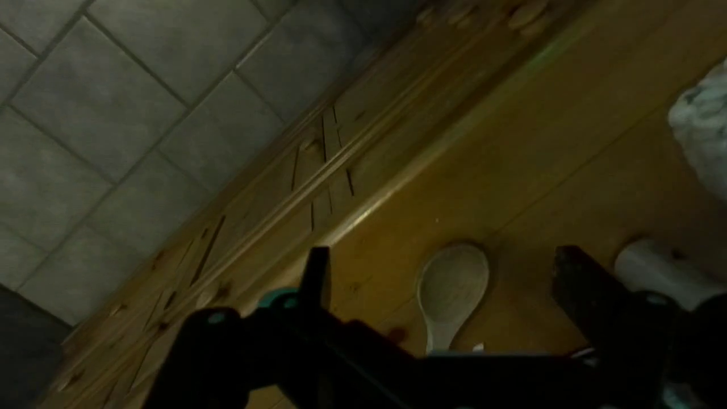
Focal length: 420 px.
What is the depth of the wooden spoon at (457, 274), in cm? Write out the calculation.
Actual span ≈ 7.8 cm
Endpoints: (426, 327), (476, 244)
Apparent span = √((476 - 426)² + (327 - 244)²) = 97 px
Depth = focal length · actual span / apparent span = 420 · 7.8 / 97 = 33.8 cm
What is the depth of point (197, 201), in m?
1.144
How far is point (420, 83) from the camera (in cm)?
53.3
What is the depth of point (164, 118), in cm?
103.1
